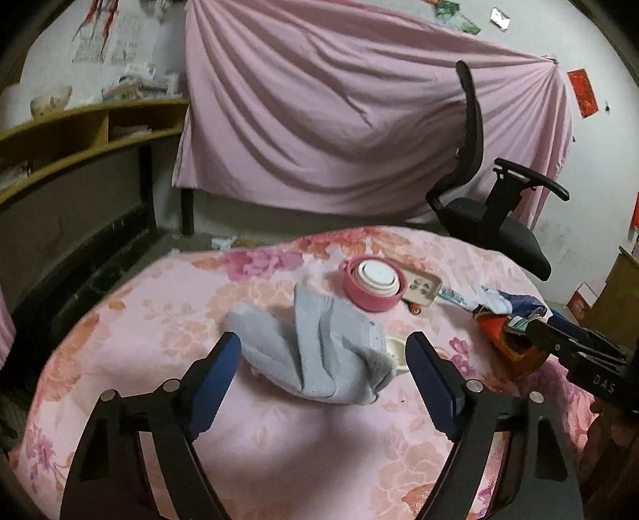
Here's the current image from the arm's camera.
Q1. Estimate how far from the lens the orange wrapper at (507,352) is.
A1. 0.157 m

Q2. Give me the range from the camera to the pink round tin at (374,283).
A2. 0.204 m

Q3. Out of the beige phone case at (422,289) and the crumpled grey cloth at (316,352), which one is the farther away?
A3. the beige phone case

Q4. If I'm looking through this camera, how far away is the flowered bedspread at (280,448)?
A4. 0.105 m

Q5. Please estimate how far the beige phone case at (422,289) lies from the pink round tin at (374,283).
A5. 0.069 m

